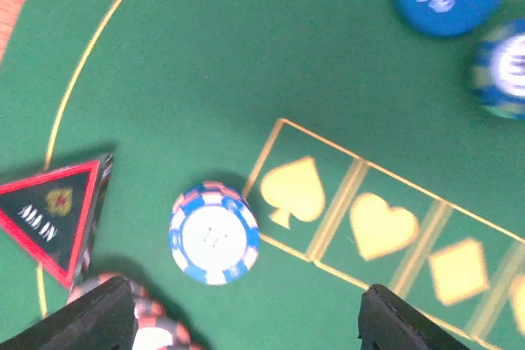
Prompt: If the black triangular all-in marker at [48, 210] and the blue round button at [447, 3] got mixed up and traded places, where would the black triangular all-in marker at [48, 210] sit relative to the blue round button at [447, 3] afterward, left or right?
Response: Right.

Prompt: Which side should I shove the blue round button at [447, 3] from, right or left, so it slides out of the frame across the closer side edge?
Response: Left.

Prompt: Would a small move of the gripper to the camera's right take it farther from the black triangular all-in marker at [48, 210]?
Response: Yes.

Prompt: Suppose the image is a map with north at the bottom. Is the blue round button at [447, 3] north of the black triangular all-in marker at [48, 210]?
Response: No.

